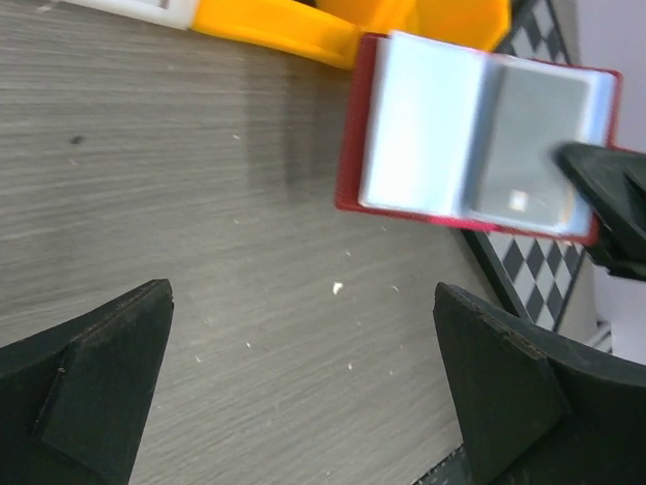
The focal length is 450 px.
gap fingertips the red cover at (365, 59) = 16.6cm
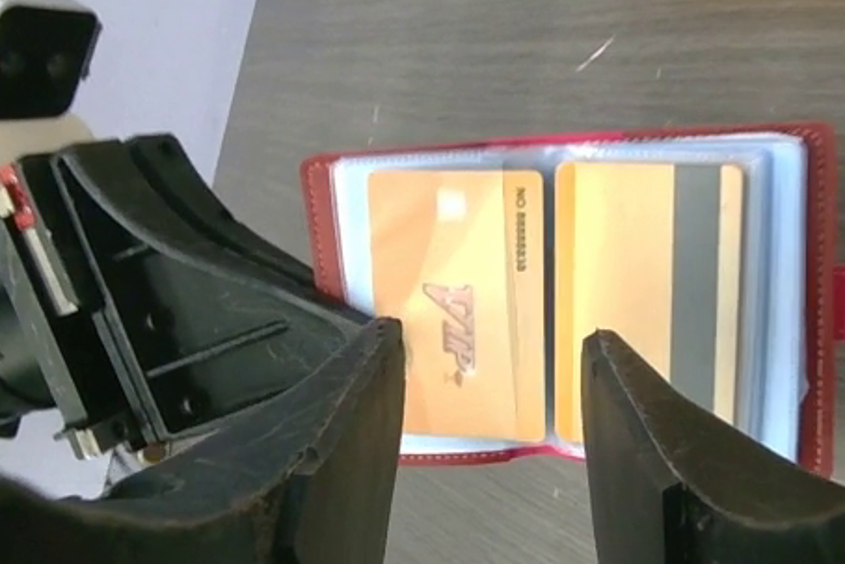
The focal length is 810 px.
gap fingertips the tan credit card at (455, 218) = 8.8cm
